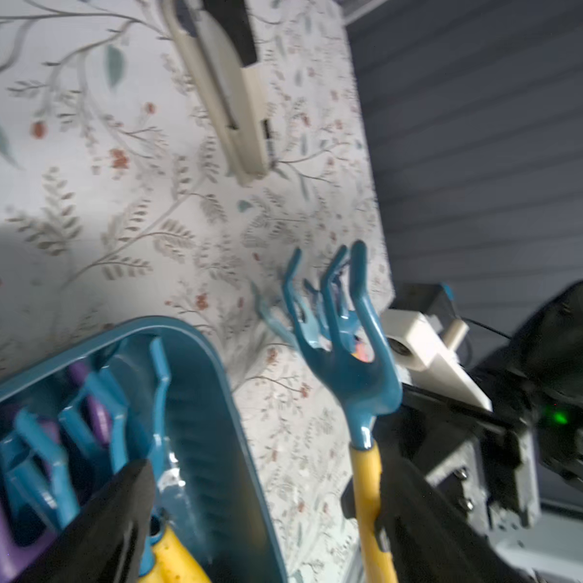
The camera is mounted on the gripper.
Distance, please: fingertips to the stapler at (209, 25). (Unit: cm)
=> 28.5
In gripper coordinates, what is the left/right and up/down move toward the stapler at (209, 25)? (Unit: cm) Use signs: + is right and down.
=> [-3.9, -14.5]
